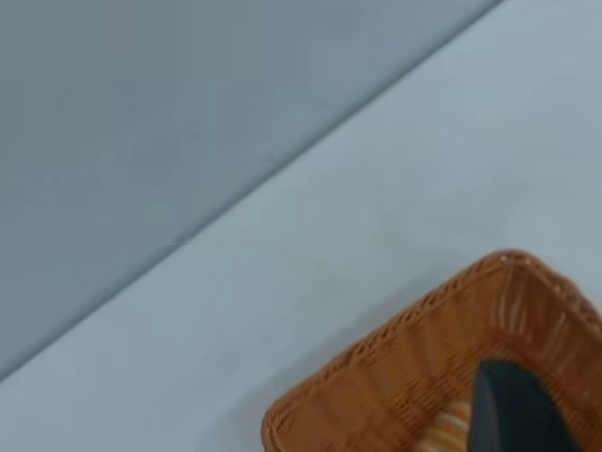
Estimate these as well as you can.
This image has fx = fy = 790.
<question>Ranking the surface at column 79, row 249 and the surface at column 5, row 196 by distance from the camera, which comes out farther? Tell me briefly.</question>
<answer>The surface at column 79, row 249, it's more distant.</answer>
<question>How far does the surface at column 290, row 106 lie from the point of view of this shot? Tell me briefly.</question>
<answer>Roughly 877 mm from the viewpoint.</answer>
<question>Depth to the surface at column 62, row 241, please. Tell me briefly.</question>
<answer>I'd estimate 783 mm.</answer>
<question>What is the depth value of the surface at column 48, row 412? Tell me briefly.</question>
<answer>Close to 781 mm.</answer>
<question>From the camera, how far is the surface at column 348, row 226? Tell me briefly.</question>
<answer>Its depth is about 867 mm.</answer>
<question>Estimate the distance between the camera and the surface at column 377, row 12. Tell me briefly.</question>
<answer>876 mm.</answer>
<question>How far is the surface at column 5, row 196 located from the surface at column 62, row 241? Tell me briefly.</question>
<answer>It's about 113 mm.</answer>
